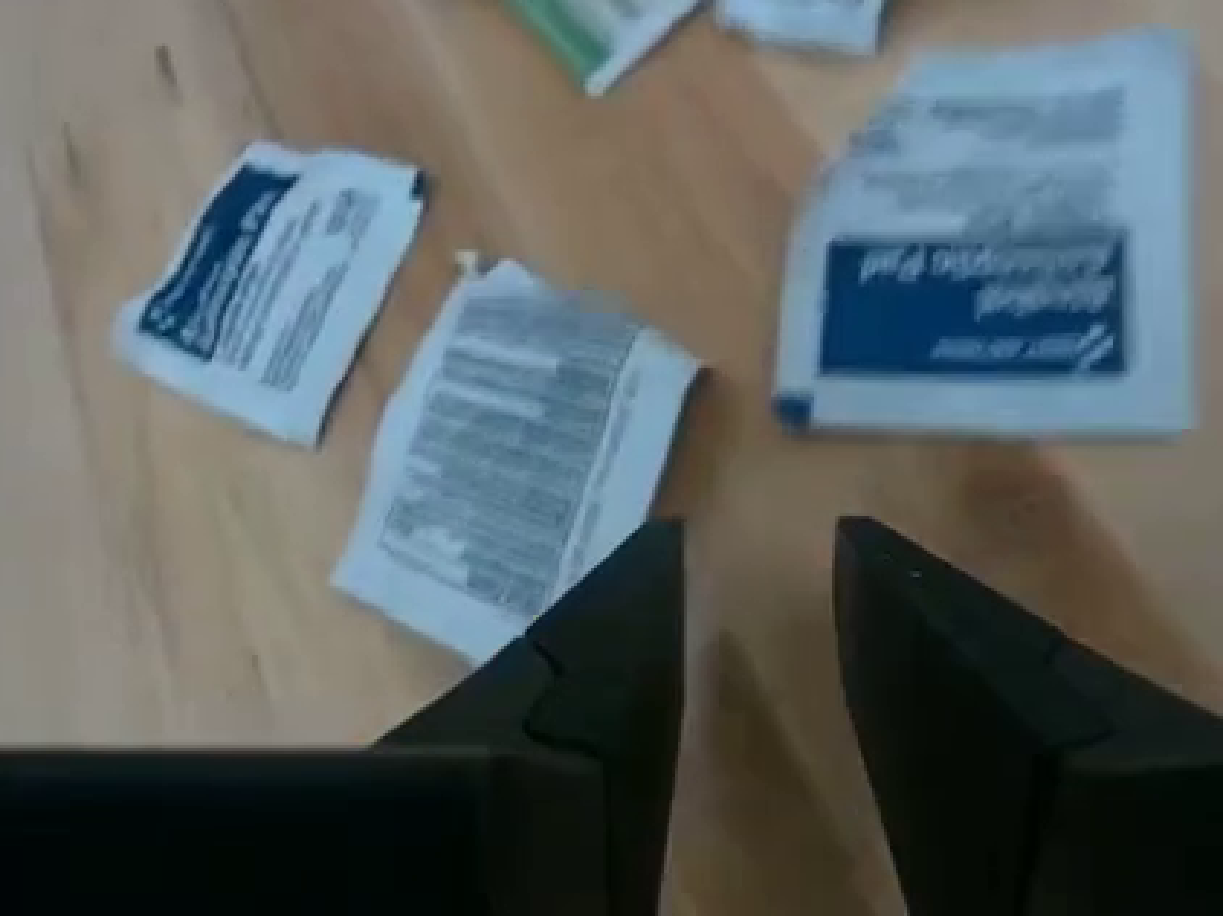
> To grasp the blue-printed packet located at (995, 279), what opening width is needed?
Around 4.8 cm.
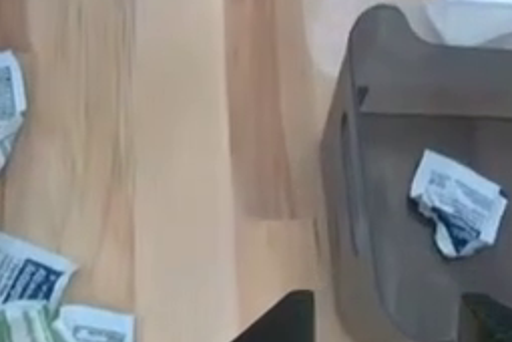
> To grasp the single crumpled packet located at (454, 204), what opening width is needed?
Around 4.6 cm.
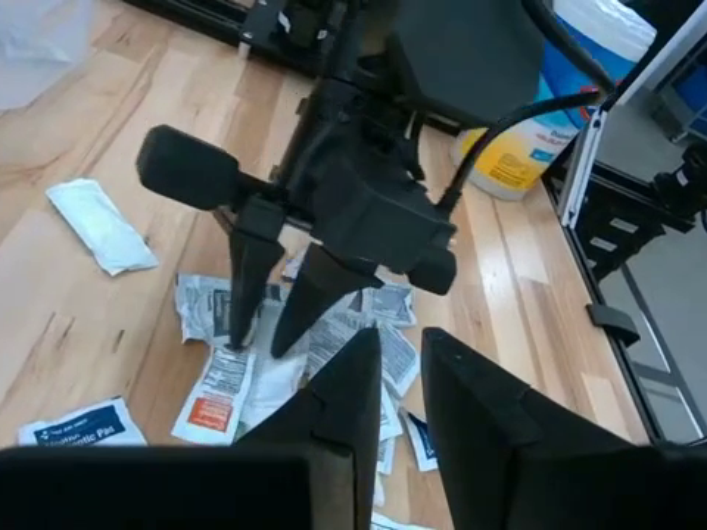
> To grasp the single white packet located at (102, 225), what opening width is needed?
Around 3.2 cm.
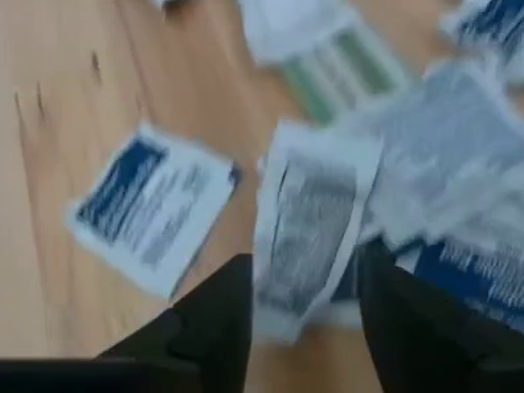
> To grasp the grey-printed packet located at (303, 229), what opening width is needed?
Around 3.1 cm.
